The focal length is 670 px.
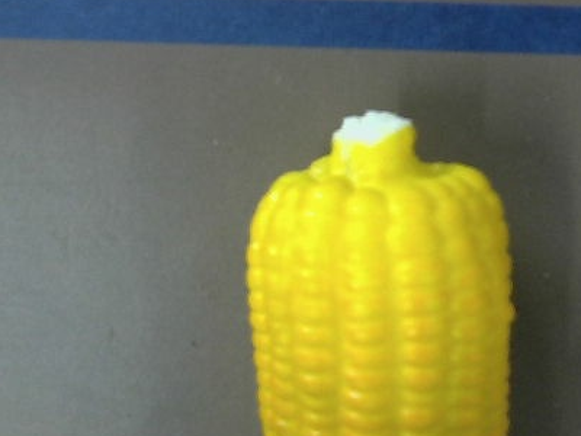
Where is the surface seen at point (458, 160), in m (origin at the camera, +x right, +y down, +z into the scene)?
(0.037, -0.013, 0.148)

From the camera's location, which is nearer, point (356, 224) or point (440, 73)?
point (356, 224)

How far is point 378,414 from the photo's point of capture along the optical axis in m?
0.110

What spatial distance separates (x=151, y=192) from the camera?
153 mm

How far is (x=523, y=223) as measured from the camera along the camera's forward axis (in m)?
0.149

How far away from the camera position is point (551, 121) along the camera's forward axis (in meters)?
0.145

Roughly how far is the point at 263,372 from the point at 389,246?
34 millimetres

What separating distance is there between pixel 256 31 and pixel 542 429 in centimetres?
11.4

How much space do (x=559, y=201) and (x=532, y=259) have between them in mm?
14

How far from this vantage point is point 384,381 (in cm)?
10.9

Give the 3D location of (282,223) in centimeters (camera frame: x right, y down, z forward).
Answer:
(-0.1, 0.1, 11.2)

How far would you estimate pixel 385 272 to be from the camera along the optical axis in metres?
0.106

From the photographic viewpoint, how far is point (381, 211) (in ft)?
0.355

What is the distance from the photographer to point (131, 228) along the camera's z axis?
0.155 metres

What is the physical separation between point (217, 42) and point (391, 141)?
0.052 metres

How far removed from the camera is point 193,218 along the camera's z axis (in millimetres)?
154

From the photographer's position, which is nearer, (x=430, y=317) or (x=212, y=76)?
(x=430, y=317)

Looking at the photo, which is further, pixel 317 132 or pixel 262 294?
pixel 317 132

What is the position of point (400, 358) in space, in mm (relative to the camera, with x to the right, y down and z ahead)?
(18, 23, 108)

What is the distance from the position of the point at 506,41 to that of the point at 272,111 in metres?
0.052

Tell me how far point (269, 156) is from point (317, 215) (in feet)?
0.143
